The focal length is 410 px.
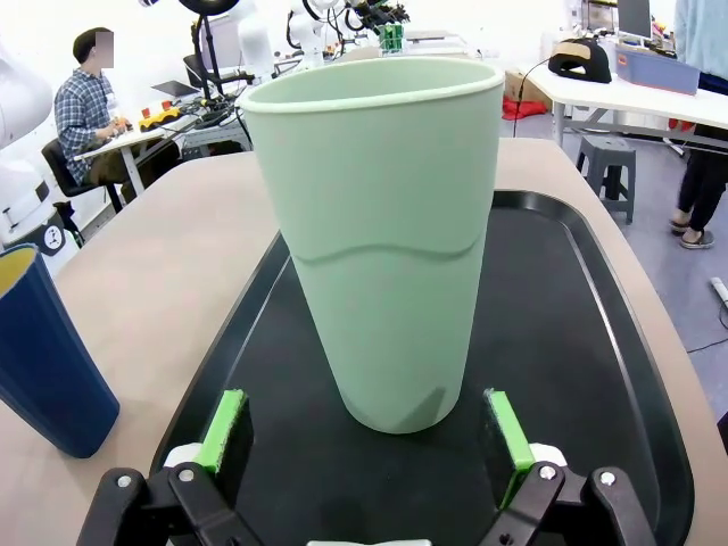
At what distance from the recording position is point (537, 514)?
8.3 cm

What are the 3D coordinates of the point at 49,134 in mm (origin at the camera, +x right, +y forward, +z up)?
(-2290, 2216, 1070)

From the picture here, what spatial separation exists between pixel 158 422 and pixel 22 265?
128 millimetres

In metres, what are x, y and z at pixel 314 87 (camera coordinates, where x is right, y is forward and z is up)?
(-0.021, 0.158, 0.082)

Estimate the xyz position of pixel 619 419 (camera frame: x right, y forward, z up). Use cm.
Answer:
(13.4, 18.0, -7.2)

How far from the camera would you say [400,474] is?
0.178 meters

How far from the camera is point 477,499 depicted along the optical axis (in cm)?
16.2

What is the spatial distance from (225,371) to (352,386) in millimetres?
101

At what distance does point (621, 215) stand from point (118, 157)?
9.041 ft

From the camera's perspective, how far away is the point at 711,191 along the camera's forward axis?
57.33 inches

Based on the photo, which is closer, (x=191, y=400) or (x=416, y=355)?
(x=416, y=355)

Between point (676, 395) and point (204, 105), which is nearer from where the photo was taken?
point (676, 395)

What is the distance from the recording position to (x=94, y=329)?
301 mm

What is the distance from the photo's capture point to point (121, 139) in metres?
1.595

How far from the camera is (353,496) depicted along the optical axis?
0.565 feet

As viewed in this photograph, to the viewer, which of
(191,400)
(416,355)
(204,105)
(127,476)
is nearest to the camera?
(127,476)

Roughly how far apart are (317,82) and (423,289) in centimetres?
9.8

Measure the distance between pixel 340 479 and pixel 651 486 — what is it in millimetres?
152

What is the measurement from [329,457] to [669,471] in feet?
0.560

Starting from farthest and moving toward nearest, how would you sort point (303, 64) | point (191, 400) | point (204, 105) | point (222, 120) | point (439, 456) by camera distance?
point (303, 64), point (204, 105), point (222, 120), point (191, 400), point (439, 456)

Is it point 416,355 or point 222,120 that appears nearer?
point 416,355

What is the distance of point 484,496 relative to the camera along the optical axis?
0.535 ft

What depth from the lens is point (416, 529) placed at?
0.155m
